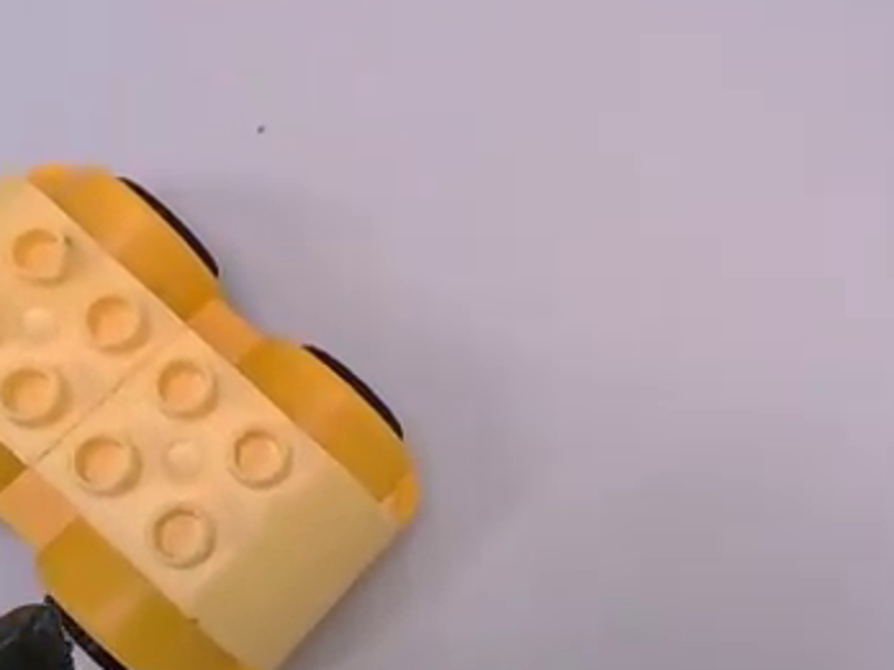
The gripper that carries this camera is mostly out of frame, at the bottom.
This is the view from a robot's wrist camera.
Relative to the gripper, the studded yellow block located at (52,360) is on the left.
